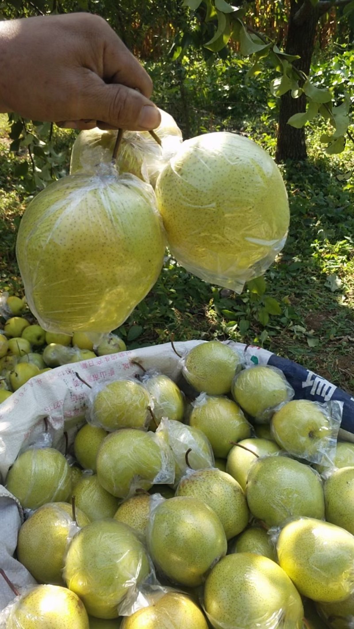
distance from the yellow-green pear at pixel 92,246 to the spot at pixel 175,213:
60mm.
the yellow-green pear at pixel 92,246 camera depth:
422mm.
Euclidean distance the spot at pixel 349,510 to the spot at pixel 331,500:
19mm.
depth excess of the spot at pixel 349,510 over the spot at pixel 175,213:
148mm.
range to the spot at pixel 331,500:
608mm.
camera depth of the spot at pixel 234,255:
460mm.
